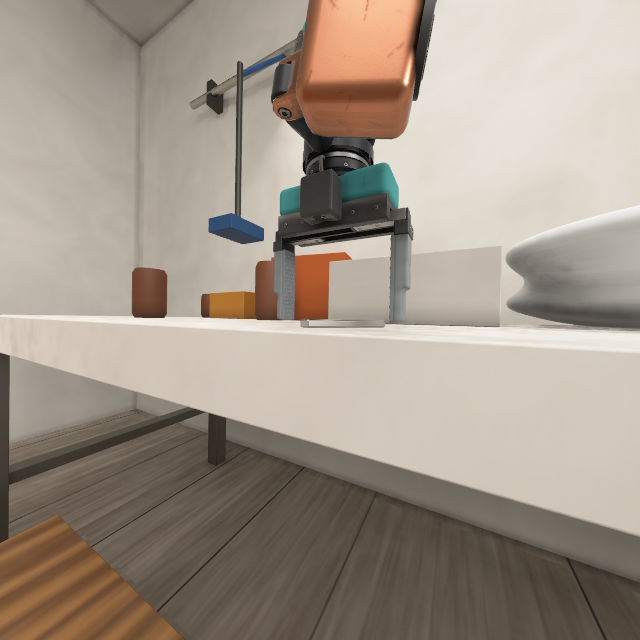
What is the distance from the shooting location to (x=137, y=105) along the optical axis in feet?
7.373

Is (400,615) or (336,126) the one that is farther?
(400,615)

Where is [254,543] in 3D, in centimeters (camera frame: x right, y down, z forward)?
(-24.8, 84.6, 95.5)

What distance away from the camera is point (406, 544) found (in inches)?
37.91

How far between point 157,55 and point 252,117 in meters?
1.413

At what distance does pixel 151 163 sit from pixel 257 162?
1245mm

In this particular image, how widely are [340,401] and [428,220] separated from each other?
1.208 m

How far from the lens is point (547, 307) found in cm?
46.9

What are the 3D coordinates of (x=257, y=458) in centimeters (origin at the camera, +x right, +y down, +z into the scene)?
(-37.8, 83.8, 152.7)

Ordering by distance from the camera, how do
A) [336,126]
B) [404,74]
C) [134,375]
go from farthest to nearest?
[134,375], [336,126], [404,74]

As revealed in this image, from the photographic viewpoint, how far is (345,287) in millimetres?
481

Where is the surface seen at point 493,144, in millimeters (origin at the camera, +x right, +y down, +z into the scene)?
(705, -714, 1026)

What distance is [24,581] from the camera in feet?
1.166

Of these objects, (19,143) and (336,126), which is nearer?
(336,126)

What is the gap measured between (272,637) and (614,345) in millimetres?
1046

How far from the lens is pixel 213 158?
181.1 centimetres

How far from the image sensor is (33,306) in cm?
171.8

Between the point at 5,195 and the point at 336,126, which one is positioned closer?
the point at 336,126

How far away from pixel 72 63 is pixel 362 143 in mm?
3035

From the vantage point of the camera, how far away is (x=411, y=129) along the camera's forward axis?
1.175 meters

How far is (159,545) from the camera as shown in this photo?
3.082ft

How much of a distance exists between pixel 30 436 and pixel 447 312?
2.667 meters

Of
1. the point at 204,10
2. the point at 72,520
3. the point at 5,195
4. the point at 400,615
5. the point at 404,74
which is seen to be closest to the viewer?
the point at 404,74
